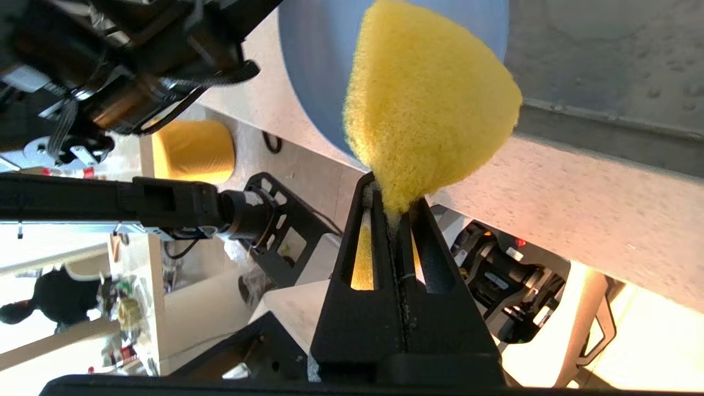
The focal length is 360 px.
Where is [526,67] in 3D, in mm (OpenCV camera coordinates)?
(246, -192, 496)

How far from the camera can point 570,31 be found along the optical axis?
451mm

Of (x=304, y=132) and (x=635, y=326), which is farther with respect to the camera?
(x=635, y=326)

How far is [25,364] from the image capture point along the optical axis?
2.787m

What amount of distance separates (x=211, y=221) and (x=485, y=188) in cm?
39.8

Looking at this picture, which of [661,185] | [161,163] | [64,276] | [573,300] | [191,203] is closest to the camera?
[661,185]

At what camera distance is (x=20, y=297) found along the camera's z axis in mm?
2906

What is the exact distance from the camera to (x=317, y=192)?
6.044 ft

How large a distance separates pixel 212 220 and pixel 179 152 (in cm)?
168.5

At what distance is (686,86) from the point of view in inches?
15.62

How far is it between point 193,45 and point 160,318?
1389 mm

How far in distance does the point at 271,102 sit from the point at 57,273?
350.2cm

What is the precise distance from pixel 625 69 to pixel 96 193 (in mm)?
669

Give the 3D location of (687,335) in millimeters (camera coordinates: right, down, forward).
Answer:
(923, 364, 966)

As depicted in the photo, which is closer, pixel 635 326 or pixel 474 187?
pixel 474 187

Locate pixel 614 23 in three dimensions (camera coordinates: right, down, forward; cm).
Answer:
(31.7, -21.8, 42.1)

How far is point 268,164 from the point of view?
207.7 cm

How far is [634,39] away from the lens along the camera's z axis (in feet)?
1.353

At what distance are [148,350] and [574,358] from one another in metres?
1.559

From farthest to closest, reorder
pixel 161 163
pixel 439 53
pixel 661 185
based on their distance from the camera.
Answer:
pixel 161 163, pixel 661 185, pixel 439 53

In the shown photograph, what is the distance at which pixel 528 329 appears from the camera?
3.391 feet

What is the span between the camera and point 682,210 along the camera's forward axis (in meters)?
0.278

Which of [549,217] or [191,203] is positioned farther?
[191,203]
